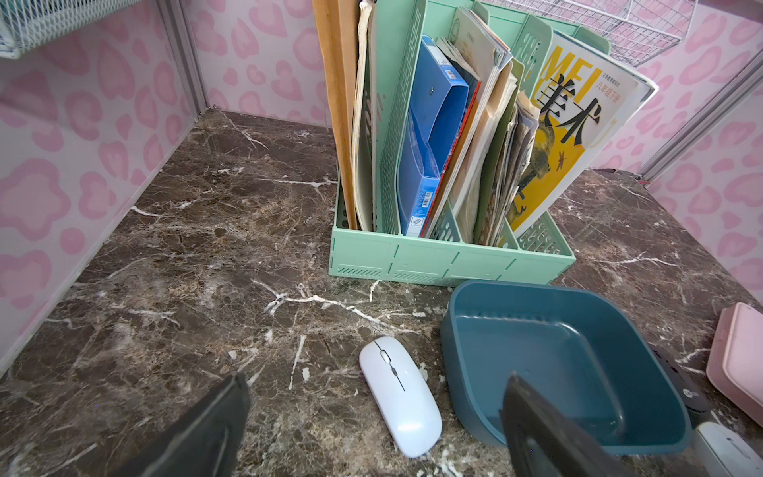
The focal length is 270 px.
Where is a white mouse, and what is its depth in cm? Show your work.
Pixel: (398, 386)
Edges: (378, 406), (426, 384)
Apparent size = sqrt((426 - 378)**2 + (406 - 384)**2) = 53 px
Real size ~ 5.5 cm
Depth = focal length * real size / apparent size = 270 * 5.5 / 53 = 28.0 cm
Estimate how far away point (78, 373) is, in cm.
26.1
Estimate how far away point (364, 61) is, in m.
0.235
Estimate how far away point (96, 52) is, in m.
0.372
